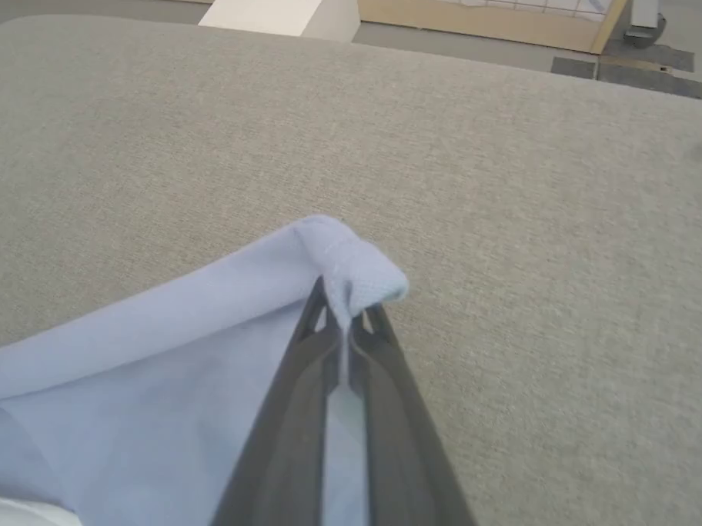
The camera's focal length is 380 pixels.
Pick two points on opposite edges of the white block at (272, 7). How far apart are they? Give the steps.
Actual span ≈ 29.7 cm
Edge pixels: (209, 7), (358, 7)
Span in the image = 358 − 209 = 149 px
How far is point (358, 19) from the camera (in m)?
0.809
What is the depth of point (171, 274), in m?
0.230
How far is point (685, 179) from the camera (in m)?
0.206
